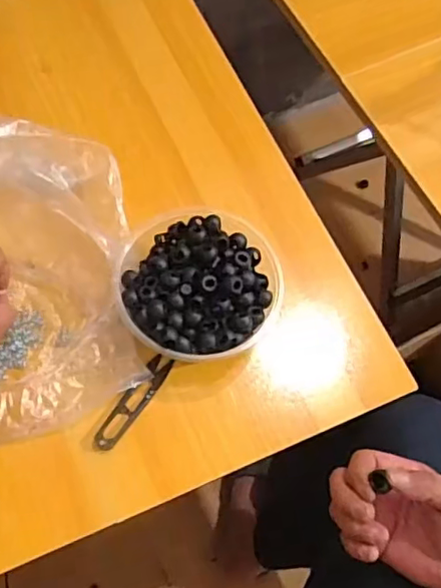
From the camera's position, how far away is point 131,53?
0.678 m

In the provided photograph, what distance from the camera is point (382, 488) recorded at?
418mm

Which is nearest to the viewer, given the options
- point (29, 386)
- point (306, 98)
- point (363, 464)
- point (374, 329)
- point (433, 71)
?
point (363, 464)

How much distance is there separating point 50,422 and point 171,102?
36.5 cm

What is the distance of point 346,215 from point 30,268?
0.763m

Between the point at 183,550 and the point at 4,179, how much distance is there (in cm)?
65.8

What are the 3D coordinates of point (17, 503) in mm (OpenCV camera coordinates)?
(-171, 176, 473)

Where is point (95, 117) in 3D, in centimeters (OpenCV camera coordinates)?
(-13.4, -18.6, 64.4)

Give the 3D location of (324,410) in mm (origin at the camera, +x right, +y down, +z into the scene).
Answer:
(93, 106, 537)

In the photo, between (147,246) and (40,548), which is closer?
(40,548)

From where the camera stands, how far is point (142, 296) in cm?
51.0

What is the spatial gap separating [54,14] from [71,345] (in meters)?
0.394

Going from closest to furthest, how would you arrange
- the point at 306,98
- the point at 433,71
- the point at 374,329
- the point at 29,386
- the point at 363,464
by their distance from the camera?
the point at 363,464 → the point at 29,386 → the point at 374,329 → the point at 433,71 → the point at 306,98

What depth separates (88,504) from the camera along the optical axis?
47.6 centimetres

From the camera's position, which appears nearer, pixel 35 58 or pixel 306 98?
pixel 35 58

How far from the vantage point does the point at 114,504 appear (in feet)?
1.570

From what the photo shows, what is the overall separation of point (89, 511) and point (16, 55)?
1.624 ft

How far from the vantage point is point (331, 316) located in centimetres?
57.1

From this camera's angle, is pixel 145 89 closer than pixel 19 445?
No

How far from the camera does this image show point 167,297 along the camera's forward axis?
20.13 inches

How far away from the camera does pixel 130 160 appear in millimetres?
630

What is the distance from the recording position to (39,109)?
643mm

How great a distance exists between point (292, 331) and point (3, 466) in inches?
11.34
